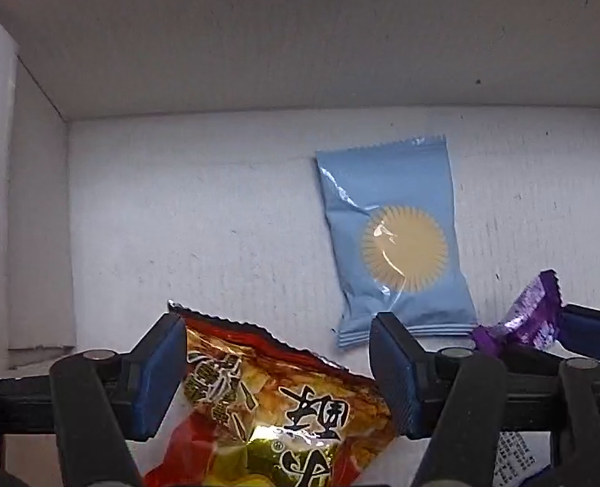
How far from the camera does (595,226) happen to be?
26.1cm

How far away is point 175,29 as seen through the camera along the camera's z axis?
0.573 feet

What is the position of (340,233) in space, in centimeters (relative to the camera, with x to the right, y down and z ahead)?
(1.7, -0.4, 23.7)

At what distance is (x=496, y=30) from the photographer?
0.623 feet

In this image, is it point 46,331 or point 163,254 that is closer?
point 46,331

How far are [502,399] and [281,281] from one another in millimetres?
158

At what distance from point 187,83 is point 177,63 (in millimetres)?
17

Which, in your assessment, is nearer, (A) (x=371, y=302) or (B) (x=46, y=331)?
(B) (x=46, y=331)

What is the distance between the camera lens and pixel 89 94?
0.698ft

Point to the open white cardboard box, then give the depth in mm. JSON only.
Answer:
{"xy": [40, 169], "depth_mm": 195}

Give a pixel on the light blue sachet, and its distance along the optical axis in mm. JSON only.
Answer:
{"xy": [393, 238], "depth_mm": 230}

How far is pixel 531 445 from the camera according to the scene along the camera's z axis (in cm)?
22.3

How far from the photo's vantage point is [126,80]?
0.205 m

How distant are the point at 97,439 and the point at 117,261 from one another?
0.548 ft

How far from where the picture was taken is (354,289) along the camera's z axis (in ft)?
0.763

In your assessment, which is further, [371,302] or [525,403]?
[371,302]

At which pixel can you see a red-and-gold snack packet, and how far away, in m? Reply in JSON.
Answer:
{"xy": [285, 422], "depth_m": 0.173}

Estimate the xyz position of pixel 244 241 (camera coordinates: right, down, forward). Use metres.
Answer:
(-0.023, -0.001, 0.240)

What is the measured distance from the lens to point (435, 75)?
0.739 ft

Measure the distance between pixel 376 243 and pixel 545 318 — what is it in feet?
0.242
